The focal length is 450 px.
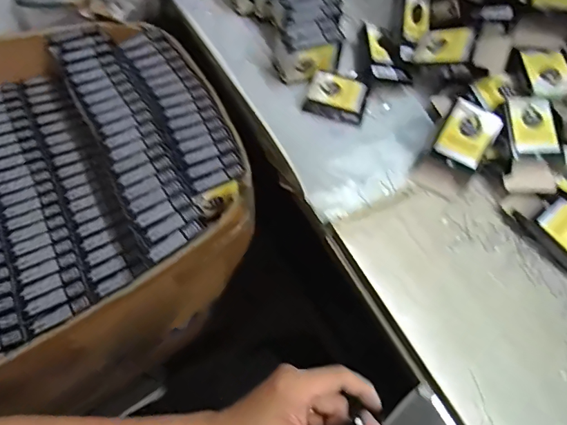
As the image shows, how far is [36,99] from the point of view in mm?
633

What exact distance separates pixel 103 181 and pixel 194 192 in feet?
0.47

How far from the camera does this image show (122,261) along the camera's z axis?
51.9cm

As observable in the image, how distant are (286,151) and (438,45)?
228 mm

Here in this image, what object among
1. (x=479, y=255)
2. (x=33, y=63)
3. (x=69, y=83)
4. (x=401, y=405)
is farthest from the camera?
(x=33, y=63)

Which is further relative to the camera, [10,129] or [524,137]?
[10,129]

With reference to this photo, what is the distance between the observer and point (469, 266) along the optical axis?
1.484ft

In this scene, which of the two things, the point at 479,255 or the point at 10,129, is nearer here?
the point at 479,255

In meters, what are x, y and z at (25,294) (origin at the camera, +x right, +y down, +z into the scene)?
(-0.283, 0.090, 0.487)

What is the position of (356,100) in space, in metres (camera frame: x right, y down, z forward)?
(0.086, -0.132, 0.522)

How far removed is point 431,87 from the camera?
555mm

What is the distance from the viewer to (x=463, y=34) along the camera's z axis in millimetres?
519

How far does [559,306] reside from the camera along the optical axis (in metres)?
0.43

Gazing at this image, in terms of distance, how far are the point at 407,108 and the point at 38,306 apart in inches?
18.85

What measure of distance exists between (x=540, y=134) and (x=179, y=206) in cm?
39.6

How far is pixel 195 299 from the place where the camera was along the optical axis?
621 mm

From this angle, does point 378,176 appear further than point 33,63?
No

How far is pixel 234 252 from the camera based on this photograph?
0.59 metres

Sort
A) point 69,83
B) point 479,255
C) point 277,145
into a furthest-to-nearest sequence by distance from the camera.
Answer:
1. point 69,83
2. point 277,145
3. point 479,255

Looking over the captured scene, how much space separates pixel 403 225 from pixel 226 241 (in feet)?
0.68

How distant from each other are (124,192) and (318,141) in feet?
0.74

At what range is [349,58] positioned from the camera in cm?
56.1

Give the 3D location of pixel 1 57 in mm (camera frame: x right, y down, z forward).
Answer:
(-395, -217, 624)
